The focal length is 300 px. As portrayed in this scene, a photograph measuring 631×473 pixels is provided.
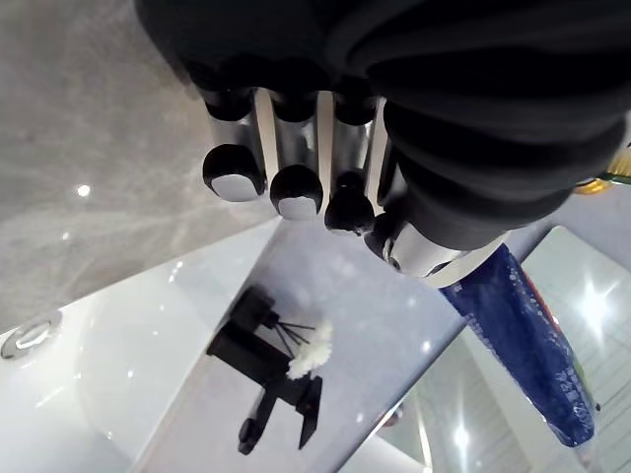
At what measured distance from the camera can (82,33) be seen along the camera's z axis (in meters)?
0.05

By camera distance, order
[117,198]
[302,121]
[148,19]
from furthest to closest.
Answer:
[302,121] > [117,198] > [148,19]

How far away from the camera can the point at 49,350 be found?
31.1cm

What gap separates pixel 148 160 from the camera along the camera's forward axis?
0.08 metres

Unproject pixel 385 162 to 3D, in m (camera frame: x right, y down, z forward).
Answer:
(0.022, -0.030, 0.107)

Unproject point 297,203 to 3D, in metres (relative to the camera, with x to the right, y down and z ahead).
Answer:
(-0.010, -0.015, 0.109)

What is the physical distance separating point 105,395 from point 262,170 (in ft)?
1.42

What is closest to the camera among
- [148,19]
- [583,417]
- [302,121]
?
[148,19]

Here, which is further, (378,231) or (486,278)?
(486,278)

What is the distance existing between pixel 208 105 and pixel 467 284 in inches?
6.11

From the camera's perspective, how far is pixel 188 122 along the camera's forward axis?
0.09 metres

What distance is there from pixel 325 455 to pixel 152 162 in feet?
1.99

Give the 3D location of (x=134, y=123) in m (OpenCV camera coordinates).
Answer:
(-0.043, -0.028, 0.068)

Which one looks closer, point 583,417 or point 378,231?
point 378,231

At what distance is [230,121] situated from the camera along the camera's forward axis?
0.307ft

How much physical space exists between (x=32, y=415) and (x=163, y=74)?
0.43 m

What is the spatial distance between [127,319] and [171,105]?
34.6 cm

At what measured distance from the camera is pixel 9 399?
0.28m

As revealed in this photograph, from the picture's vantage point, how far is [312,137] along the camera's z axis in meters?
0.11

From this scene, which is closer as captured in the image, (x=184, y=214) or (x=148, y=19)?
(x=148, y=19)

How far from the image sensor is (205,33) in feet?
0.20

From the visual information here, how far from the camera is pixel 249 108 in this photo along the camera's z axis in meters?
0.09

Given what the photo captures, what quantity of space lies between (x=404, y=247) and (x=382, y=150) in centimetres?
4.2
